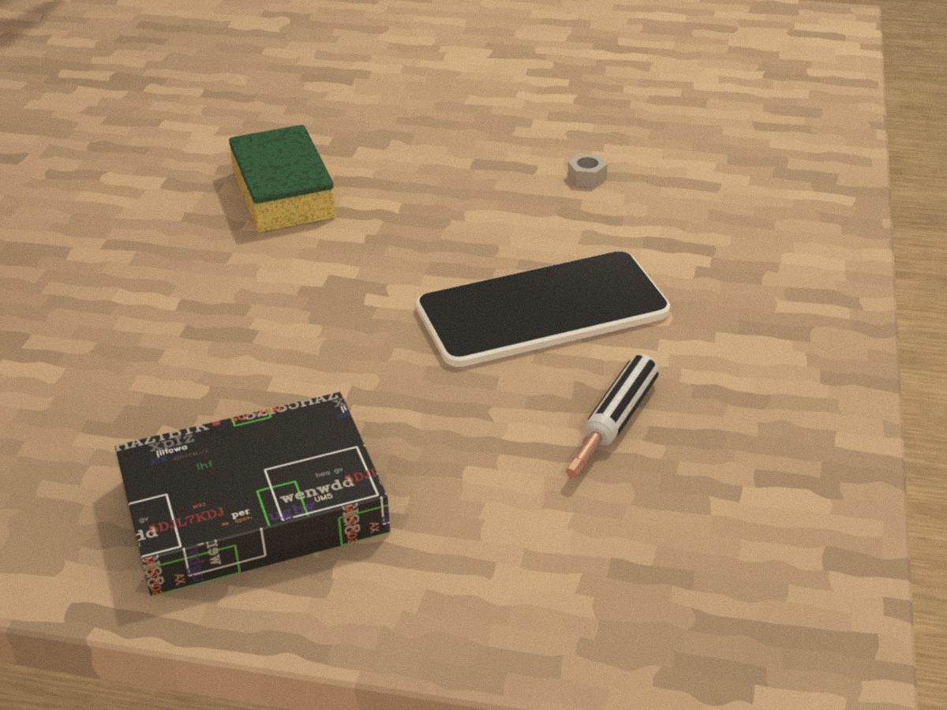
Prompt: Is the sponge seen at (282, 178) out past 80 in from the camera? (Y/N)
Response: N.

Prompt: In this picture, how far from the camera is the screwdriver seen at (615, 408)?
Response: 32.1 in or so.

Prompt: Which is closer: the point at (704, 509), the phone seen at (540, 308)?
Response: The nearer one is the point at (704, 509).

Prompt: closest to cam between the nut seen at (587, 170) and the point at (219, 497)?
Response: The point at (219, 497) is closer to the camera.

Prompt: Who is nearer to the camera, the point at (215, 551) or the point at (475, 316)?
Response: The point at (215, 551), it seems.

